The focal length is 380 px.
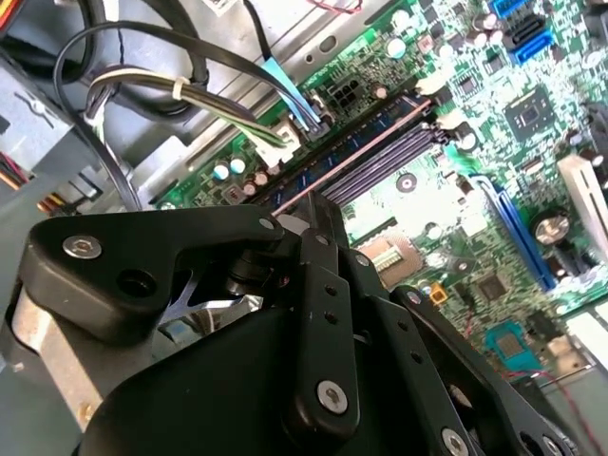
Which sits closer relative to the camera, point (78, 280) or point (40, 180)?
point (78, 280)

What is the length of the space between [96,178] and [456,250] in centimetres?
22.3

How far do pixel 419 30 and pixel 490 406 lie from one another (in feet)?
0.54

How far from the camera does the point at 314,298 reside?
0.09m

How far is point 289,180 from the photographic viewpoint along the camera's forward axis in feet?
0.65

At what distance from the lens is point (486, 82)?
0.623ft

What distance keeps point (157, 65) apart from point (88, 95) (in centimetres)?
5.6

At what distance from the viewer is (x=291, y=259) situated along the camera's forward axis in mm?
111

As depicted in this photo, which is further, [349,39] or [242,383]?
[349,39]

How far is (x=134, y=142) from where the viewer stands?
212 mm

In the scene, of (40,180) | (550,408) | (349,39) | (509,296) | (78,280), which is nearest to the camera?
(78,280)

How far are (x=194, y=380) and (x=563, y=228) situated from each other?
9.69 inches

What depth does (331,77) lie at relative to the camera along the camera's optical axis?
0.19 metres

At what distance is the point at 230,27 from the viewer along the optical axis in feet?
0.61

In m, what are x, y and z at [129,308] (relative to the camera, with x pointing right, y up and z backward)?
(-0.030, -0.014, -0.064)

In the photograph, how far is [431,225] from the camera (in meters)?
0.23

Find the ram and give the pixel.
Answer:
[356,156]

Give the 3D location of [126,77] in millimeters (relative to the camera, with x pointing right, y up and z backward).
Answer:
(-64, 55, -136)
